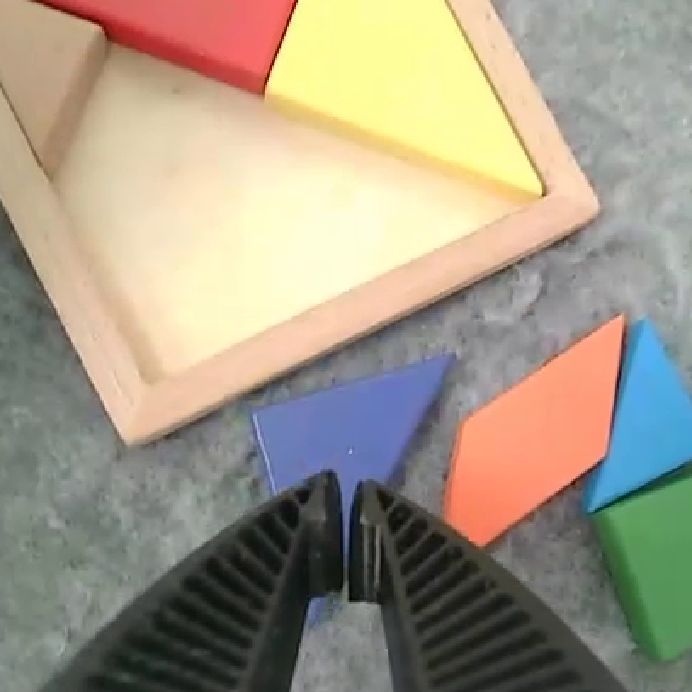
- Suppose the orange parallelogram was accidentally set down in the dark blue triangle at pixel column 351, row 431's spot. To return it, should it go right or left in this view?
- right
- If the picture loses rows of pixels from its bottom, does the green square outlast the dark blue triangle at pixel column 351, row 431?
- no
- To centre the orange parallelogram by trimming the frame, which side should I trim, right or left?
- left
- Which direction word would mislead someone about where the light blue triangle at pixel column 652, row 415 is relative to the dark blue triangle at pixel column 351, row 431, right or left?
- left
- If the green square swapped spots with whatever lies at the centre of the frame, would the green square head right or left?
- left
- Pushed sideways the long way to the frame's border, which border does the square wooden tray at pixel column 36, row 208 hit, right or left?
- right
